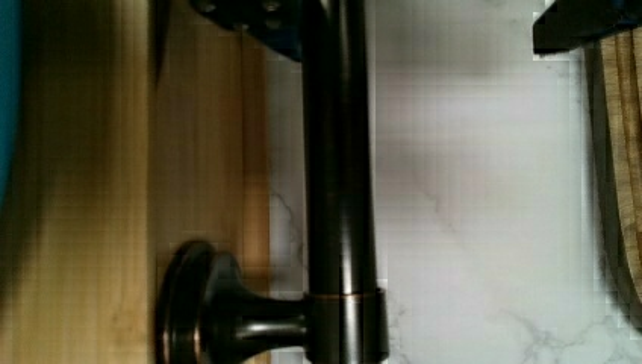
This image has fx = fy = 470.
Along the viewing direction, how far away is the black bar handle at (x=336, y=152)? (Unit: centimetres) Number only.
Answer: 14.0
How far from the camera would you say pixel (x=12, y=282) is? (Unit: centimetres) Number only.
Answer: 10.2
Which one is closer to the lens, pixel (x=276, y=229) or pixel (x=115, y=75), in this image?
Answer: pixel (x=115, y=75)
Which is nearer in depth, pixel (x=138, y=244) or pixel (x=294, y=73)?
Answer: pixel (x=138, y=244)
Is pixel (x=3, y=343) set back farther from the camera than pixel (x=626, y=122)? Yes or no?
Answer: no
